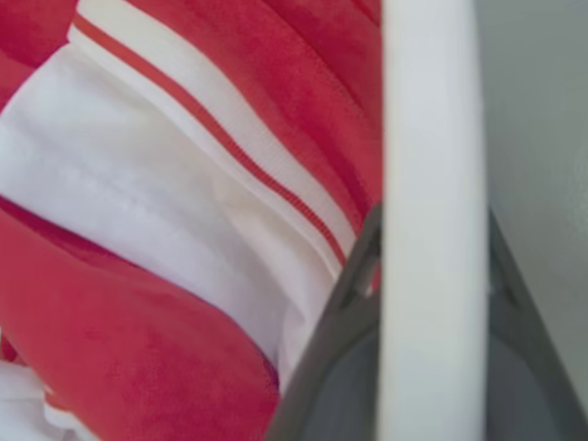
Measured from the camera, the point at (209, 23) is 0.190 m away.
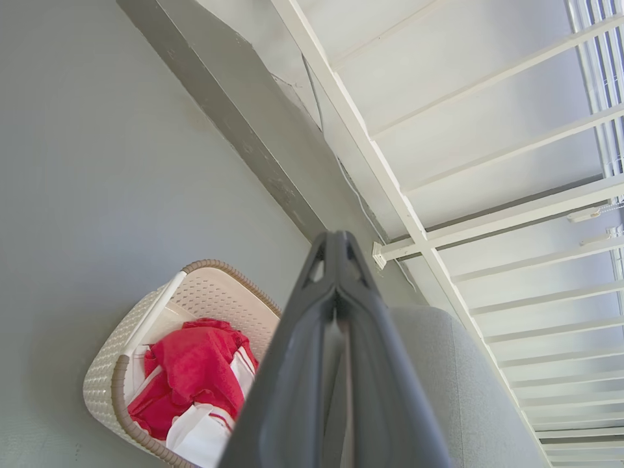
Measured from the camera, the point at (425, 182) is 0.862 m away.
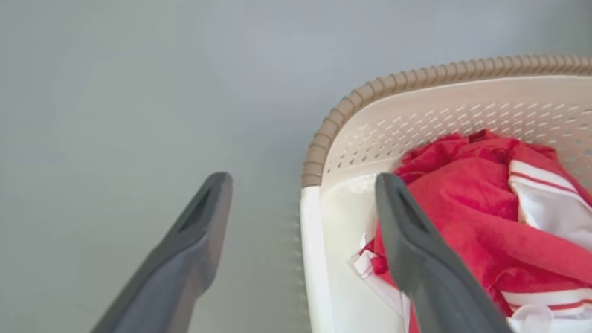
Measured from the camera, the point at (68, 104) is 0.306 m away.
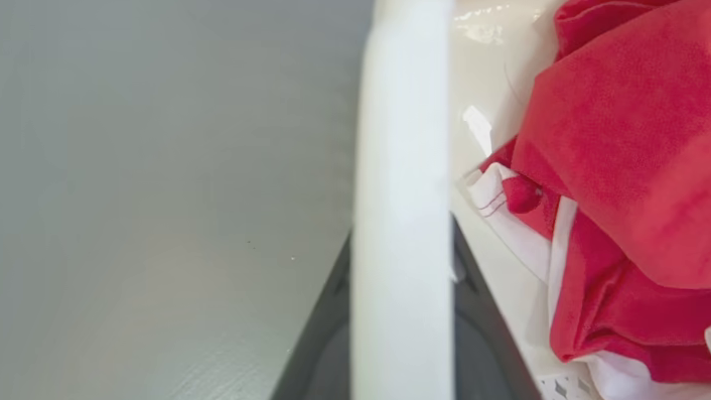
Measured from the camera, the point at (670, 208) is 0.145 m away.
